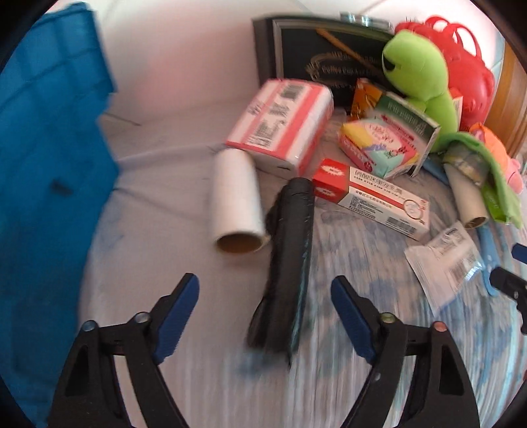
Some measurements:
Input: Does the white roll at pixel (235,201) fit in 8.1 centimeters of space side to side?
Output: Yes
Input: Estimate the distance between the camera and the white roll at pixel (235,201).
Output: About 15.8 centimeters
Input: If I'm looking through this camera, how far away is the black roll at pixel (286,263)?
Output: About 13.9 centimeters
